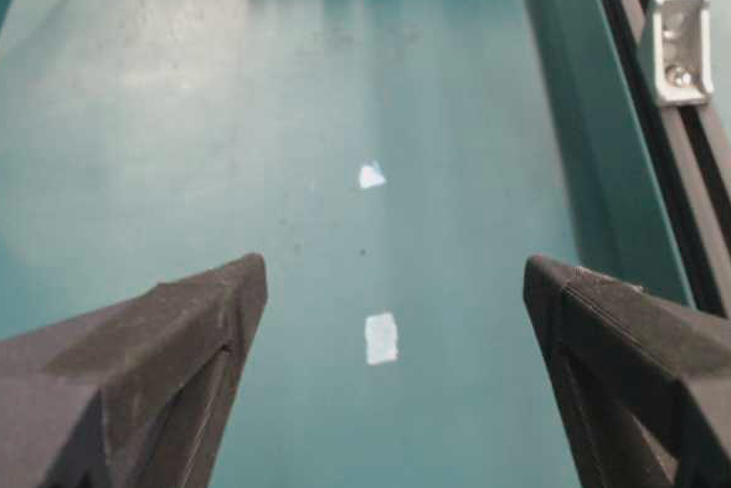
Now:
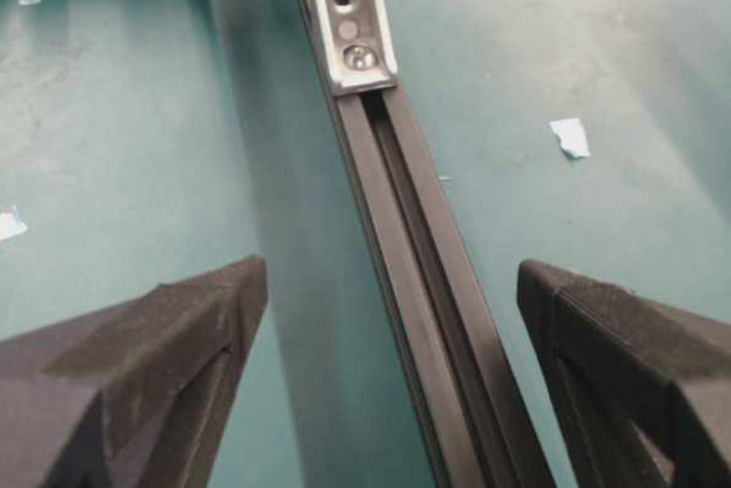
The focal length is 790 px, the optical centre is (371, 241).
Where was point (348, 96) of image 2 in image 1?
[669, 108]
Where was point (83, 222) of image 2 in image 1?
[428, 183]
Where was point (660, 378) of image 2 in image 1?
on the gripper
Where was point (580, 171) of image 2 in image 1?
out of view
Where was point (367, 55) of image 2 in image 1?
[685, 74]
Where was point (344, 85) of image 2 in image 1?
[667, 98]
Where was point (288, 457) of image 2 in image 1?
hidden
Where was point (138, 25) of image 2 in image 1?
[459, 19]
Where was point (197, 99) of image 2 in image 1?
[513, 89]
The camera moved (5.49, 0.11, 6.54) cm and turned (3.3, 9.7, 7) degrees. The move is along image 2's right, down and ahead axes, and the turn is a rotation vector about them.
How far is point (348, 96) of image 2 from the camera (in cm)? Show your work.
Match in image 1: (669, 108)
Lens distortion: small
Corrected for the turn = (669, 108) rotated by (-3.3, -9.7, -7) degrees = (508, 134)
Disparity in x = 508 - 348 = 160 px
Pixels from centre = 508 - 371 = 137 px
Depth = (focal length * move right - pixels from centre * move ahead) / disparity = (790 * 5.49 - 137 * 6.54) / 160 = (4337.1 - 895.98) / 160 = 3441.12 / 160 = 21.5 cm
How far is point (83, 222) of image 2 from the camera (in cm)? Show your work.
Match in image 1: (428, 183)
Lens distortion: small
Corrected for the turn = (428, 183) rotated by (-3.3, -9.7, -7) degrees = (290, 230)
Disparity in x = 290 - 83 = 207 px
Pixels from centre = 290 - 371 = -81 px
Depth = (focal length * move right - pixels from centre * move ahead) / disparity = (790 * 5.49 - (-81) * 6.54) / 207 = (4337.1 - (-529.74)) / 207 = 4866.84 / 207 = 23.5 cm
